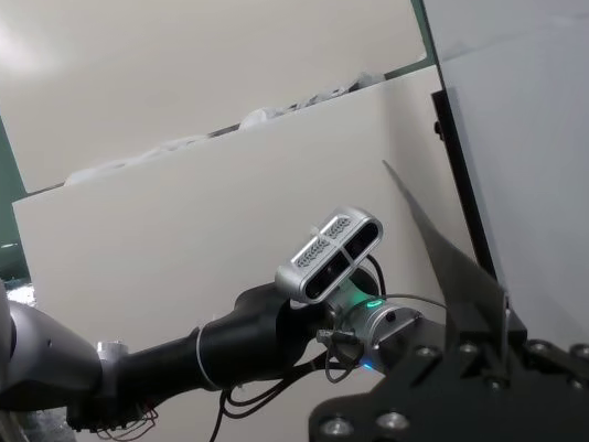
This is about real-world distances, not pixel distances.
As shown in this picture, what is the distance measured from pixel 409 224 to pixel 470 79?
36.7cm

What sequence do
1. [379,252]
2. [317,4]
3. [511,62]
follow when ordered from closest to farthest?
[511,62]
[379,252]
[317,4]

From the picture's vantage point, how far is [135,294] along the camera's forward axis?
1.099 metres

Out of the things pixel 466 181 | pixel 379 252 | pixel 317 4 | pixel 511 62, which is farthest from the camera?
pixel 317 4

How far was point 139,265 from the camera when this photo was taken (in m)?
1.098

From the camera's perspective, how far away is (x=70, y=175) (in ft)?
4.119

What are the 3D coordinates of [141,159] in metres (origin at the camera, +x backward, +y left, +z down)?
(-1.226, 0.278, -0.113)

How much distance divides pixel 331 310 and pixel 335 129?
49.1 cm

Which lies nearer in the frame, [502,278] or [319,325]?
[319,325]

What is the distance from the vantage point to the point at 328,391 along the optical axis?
1.048 metres

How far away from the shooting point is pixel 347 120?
1055 millimetres

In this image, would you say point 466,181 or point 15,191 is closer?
point 466,181

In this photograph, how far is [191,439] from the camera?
3.512 ft

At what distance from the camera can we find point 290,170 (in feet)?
3.505

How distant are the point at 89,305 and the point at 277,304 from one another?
0.576 m

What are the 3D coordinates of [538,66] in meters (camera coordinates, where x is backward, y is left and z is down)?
(-0.522, -0.192, -0.121)

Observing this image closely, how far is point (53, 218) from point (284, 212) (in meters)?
0.381

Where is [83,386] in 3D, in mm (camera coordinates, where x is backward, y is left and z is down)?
(-641, 199, 156)

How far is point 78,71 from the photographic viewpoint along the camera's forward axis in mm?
1250

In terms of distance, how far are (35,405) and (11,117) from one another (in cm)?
80.7

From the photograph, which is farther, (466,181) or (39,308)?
(39,308)

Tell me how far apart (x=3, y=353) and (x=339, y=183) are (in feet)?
2.071

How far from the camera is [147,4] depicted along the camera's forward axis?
4.049 feet
